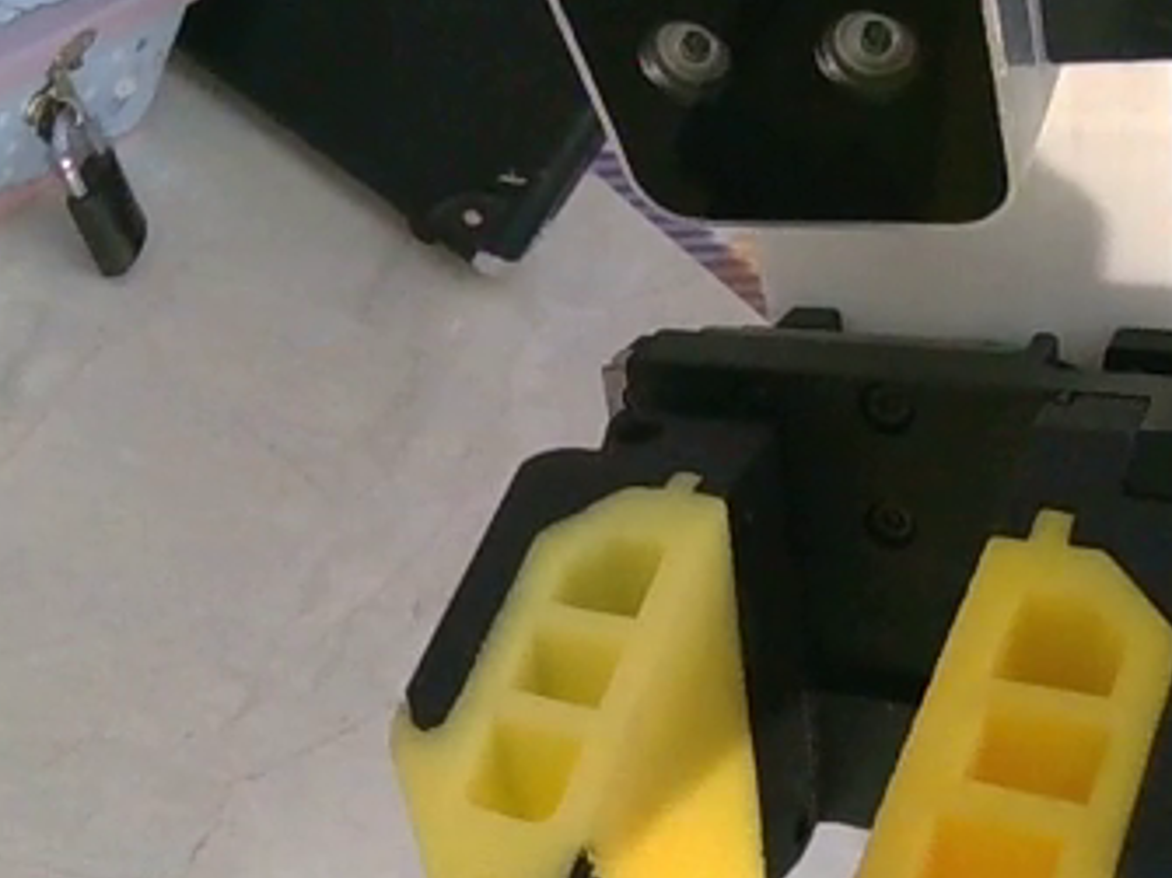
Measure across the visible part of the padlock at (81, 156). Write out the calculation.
Actual size ≈ 6.6 cm
Endpoints: (54, 62), (116, 273)
Size in the image = sqrt((116 - 54)^2 + (273 - 62)^2) = 220 px
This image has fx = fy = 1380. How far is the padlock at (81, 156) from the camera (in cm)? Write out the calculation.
Distance from the camera = focal length * actual size / size in the image = 1380 * 6.6 / 220 = 41.4 cm
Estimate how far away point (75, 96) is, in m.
0.429
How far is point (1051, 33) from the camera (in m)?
0.121
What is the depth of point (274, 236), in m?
0.510
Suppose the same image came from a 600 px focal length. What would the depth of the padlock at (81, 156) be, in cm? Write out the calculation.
Distance from the camera = focal length * actual size / size in the image = 600 * 6.6 / 220 = 18.0 cm
